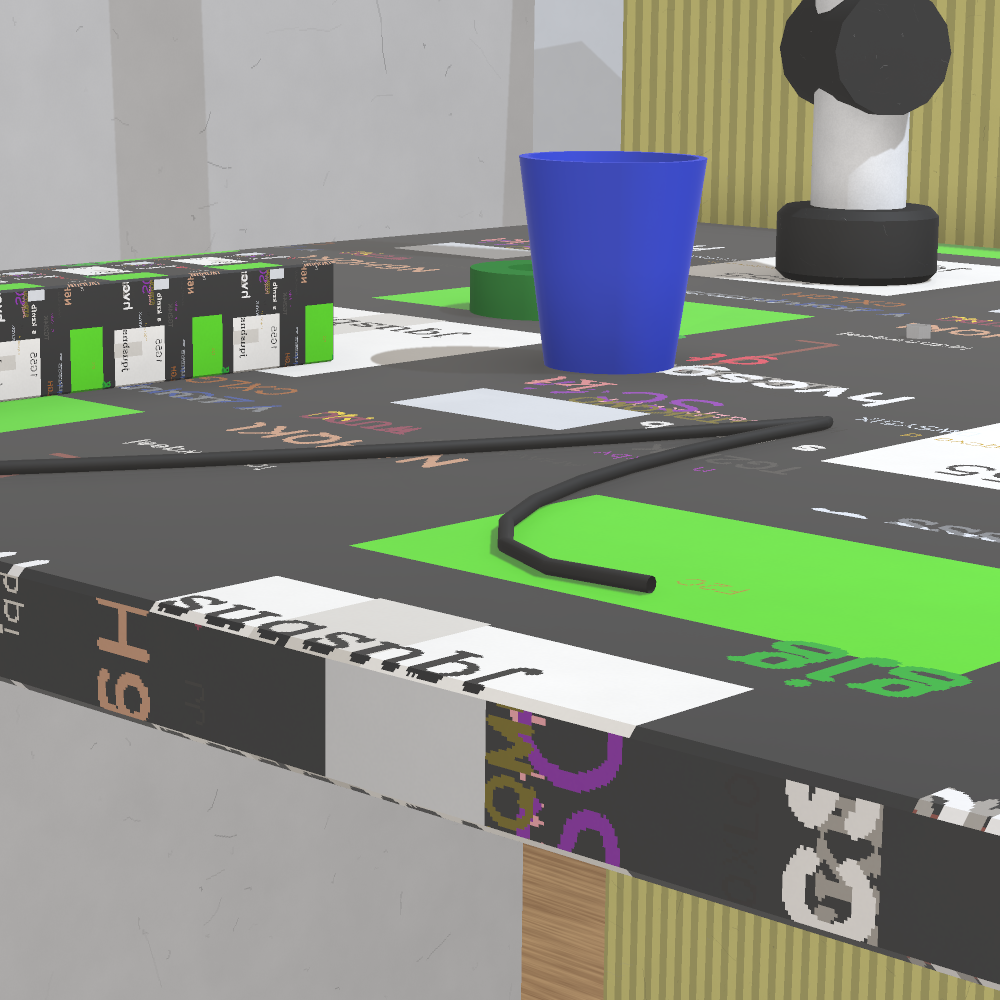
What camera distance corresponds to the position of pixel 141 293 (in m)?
0.89

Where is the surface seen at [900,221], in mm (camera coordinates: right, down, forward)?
(189, -132, 1212)

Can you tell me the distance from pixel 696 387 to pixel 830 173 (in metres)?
0.36

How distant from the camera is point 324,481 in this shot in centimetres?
72.1

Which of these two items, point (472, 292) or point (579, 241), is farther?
point (472, 292)

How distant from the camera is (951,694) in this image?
1.670 feet

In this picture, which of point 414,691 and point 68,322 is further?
point 68,322

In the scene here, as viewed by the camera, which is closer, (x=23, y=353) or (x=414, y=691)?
(x=414, y=691)

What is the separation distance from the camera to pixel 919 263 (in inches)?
48.16

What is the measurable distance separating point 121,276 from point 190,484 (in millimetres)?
195

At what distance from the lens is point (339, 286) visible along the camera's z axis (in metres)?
1.19

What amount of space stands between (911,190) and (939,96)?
0.06 m

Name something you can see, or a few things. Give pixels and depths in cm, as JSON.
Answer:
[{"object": "cup", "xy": [611, 255], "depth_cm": 91.4}]

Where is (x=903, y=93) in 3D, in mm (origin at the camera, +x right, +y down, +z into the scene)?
(190, -191, 1207)

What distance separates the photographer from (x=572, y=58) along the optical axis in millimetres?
4148

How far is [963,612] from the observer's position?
0.58 meters

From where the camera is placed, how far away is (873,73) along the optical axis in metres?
1.20

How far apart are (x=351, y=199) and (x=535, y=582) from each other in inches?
37.72
